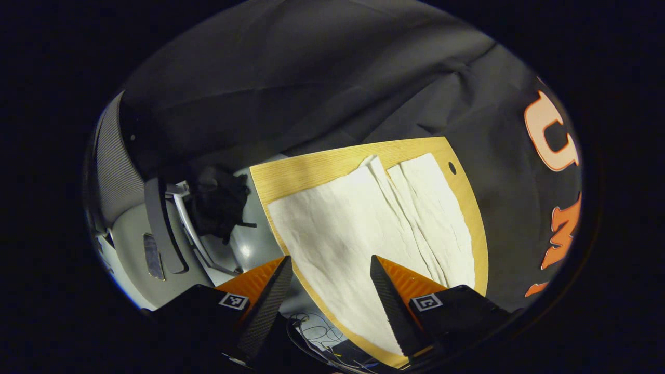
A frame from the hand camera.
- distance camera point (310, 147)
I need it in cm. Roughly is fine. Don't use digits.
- Eighty-three centimetres.
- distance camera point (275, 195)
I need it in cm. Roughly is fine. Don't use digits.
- Twenty centimetres.
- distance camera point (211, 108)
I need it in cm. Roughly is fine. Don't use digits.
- Thirty-three centimetres.
